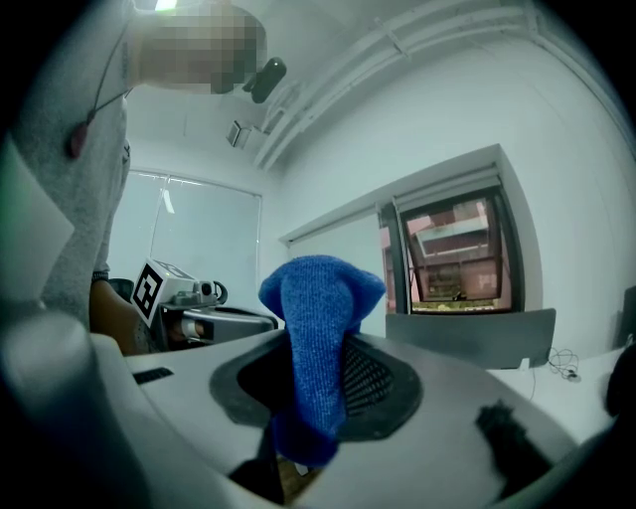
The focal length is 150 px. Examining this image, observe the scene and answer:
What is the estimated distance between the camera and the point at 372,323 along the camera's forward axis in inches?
39.07

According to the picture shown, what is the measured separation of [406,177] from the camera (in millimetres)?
752

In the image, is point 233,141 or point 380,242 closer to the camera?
point 380,242

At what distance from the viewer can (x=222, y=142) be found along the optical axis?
153.1 centimetres

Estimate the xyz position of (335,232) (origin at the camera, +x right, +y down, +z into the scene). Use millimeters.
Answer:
(160, -206, 1352)

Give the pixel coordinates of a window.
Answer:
(457, 259)

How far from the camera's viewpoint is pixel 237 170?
164.7 centimetres

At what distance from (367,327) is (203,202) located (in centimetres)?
201.4

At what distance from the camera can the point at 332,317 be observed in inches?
3.26

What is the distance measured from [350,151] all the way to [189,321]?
4.611ft

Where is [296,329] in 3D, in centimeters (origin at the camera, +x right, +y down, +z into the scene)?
(-1.3, 4.5, 8.3)

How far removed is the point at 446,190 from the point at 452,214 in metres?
0.258

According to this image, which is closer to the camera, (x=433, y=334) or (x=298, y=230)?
(x=433, y=334)

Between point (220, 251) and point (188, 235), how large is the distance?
14.81 inches

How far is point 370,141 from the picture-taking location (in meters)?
0.949

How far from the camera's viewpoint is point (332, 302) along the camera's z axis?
84 millimetres

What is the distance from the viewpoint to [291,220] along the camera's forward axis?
168.3 centimetres

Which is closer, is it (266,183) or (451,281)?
(451,281)
